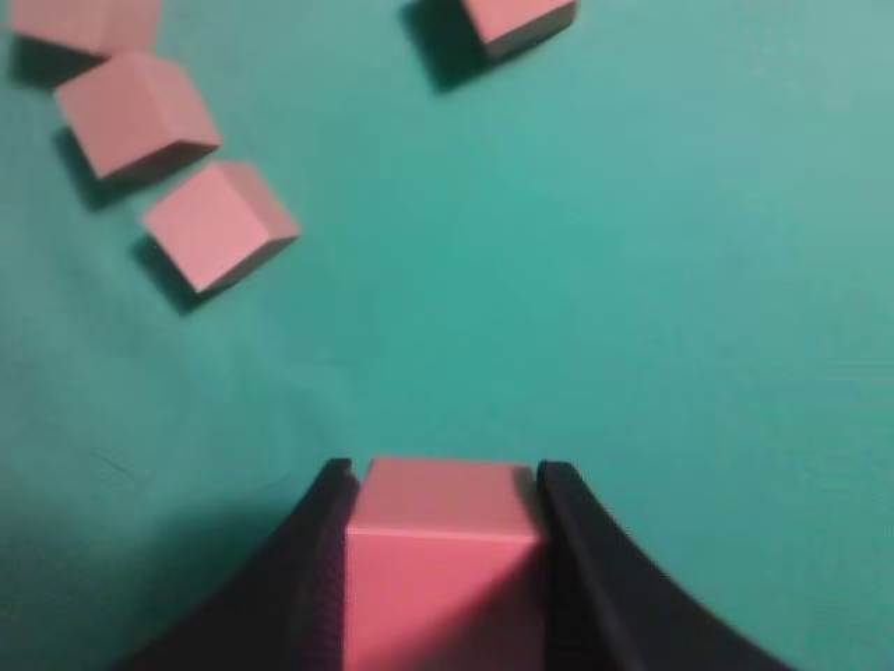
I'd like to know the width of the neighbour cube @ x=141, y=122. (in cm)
4.2 centimetres
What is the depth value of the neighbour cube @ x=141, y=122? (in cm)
21.3 centimetres
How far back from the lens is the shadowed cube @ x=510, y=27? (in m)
0.198 metres
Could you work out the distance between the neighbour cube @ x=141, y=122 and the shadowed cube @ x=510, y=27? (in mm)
116 millimetres
